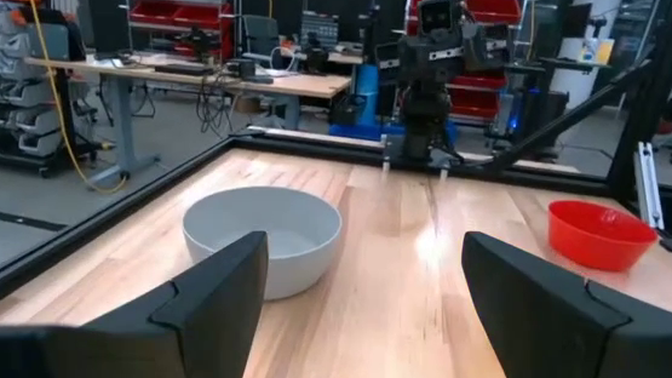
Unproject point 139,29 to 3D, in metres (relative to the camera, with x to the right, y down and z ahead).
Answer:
(-2.347, -1.905, 4.602)

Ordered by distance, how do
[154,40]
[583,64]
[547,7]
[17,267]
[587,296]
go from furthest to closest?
[154,40], [547,7], [583,64], [17,267], [587,296]

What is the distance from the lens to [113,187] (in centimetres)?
248.1

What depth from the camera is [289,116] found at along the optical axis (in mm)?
2484

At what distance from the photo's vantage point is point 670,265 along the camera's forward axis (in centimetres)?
50.0

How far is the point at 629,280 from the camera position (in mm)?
459

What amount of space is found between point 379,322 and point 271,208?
0.188 m

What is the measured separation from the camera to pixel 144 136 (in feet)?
11.454

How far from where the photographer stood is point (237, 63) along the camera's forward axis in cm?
222.5

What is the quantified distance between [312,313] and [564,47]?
3.992m

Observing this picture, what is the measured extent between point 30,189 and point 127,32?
10.077 feet

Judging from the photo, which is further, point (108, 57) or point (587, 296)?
point (108, 57)

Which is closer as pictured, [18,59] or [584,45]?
[18,59]

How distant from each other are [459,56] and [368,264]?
32.0 centimetres

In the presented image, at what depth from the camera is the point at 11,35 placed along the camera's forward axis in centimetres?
218.0

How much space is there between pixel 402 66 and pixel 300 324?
1.251 ft

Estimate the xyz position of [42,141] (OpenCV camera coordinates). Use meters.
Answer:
(-1.874, -0.306, 2.457)

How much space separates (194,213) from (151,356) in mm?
366

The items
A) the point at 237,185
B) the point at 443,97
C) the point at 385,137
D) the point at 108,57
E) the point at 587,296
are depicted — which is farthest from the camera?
the point at 108,57

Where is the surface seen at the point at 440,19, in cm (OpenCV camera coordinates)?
(15.1, -24.5, 56.3)

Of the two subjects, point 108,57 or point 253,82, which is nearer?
point 253,82

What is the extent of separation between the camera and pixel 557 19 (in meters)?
3.548

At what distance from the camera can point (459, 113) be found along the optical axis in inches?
145.59
